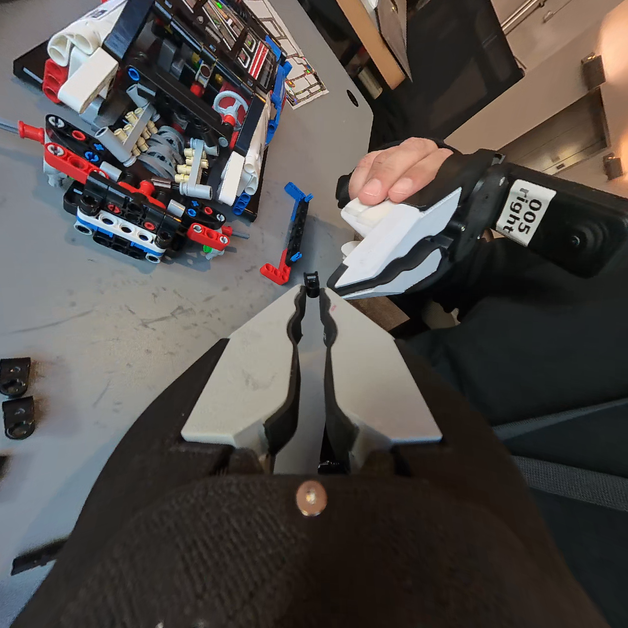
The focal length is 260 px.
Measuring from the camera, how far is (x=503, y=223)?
0.20 m

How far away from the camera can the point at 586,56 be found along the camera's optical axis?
3862 millimetres

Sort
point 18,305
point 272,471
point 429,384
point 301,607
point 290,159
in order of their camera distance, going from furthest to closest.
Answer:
point 290,159, point 272,471, point 18,305, point 429,384, point 301,607

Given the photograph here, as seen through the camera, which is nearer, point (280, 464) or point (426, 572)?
point (426, 572)

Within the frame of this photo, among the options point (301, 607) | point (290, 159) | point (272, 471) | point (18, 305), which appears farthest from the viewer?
point (290, 159)

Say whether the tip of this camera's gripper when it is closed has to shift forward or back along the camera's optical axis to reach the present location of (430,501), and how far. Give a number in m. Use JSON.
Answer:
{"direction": "back", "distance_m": 0.103}

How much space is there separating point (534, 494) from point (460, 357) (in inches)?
4.30

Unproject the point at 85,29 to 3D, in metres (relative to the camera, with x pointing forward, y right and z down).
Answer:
(0.124, -0.108, -0.134)

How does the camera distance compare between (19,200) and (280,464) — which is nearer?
(19,200)

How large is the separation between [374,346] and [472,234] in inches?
6.47

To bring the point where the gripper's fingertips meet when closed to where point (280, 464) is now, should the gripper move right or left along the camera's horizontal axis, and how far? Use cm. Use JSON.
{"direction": "left", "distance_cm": 2.2}

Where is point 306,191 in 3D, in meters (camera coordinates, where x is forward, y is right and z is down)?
(0.300, -0.008, -0.140)

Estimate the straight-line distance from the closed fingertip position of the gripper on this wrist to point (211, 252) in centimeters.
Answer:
7.2

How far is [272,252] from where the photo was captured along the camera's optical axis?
0.755 feet

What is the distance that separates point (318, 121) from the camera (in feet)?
1.24

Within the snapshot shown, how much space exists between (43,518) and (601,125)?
24.038ft

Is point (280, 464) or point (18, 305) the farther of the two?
point (280, 464)

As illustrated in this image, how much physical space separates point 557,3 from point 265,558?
766.7 centimetres

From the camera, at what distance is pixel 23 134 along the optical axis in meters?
0.12

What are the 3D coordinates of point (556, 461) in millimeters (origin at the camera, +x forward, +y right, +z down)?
(174, 160, 97)

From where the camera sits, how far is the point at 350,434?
0.07 meters

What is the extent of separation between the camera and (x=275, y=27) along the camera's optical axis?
381mm

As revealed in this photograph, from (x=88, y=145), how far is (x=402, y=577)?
19.5 centimetres

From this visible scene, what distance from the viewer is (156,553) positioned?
4.3 centimetres

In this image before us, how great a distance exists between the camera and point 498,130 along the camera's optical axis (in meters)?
4.57

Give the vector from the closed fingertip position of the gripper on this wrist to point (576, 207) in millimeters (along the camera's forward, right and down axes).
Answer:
(6, 158, -49)
